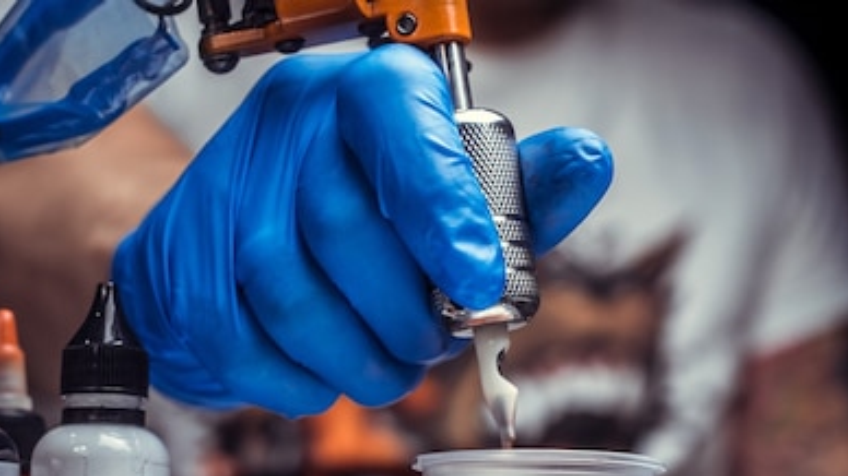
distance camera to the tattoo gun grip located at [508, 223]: 651 mm.
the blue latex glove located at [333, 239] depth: 695 mm.
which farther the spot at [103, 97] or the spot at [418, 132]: The spot at [103, 97].
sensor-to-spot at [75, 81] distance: 759 mm.
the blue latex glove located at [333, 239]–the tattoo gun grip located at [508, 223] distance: 63 mm.
